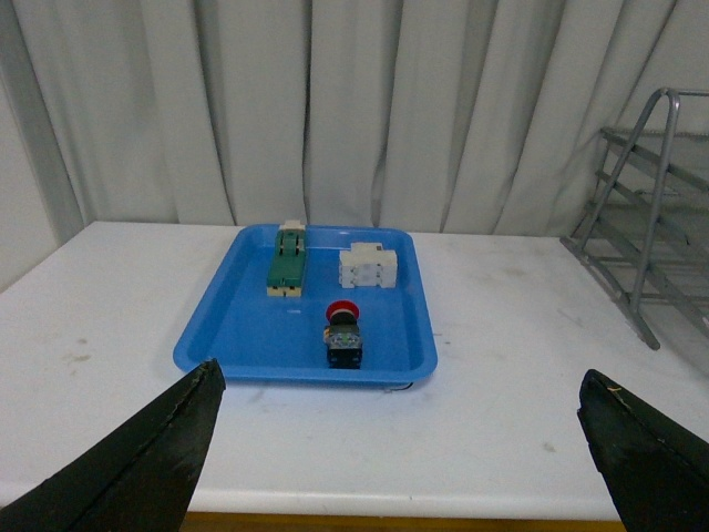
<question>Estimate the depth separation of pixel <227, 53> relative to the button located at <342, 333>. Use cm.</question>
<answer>12.6cm, approximately.</answer>
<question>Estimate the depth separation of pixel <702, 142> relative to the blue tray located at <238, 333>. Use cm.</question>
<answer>9.1cm, approximately.</answer>
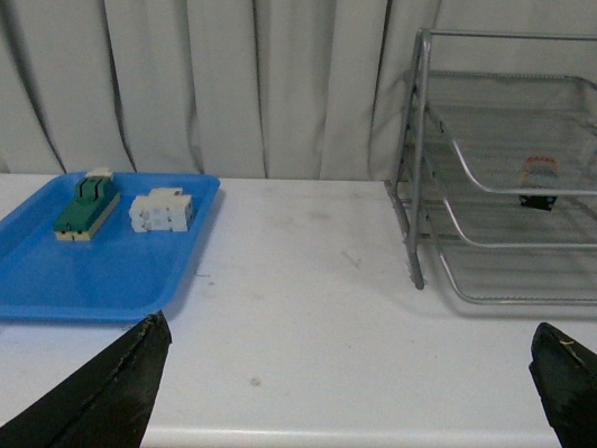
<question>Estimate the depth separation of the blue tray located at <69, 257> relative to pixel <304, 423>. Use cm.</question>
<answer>19.8cm, approximately.</answer>
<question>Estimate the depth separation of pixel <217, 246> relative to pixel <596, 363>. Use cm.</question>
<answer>50.7cm, approximately.</answer>
